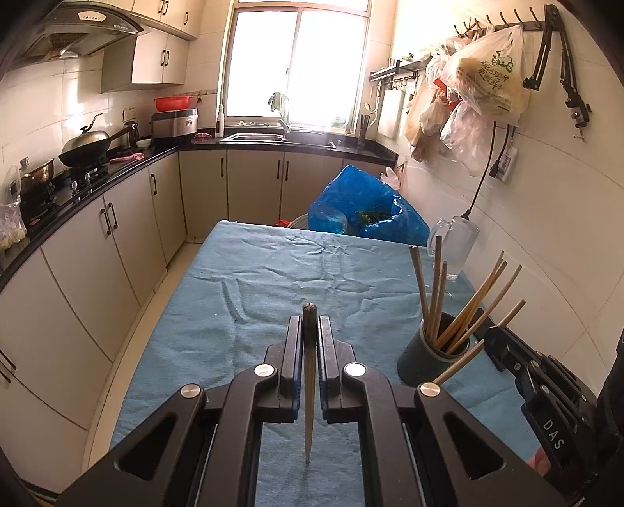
ok so the point at 382,65 and the point at 317,261, which one is further away from the camera in this shot
=> The point at 382,65.
How distant is the point at 456,376 from the point at 382,65?
=> 2.12 meters.
Does the point at 251,102 fall at a range of less than 4 meters from the camera? (yes/no)
=> Yes.
need distance the point at 208,98 to the point at 299,240
=> 1.80 meters.
Out of the point at 299,240 and the point at 208,98, which one is the farther away?
=> The point at 208,98.
What's the depth to the point at 179,272?
=> 1.48 meters.
Is the point at 456,376 nearer than 0.2 meters to the camera or not? (yes/no)
=> No.
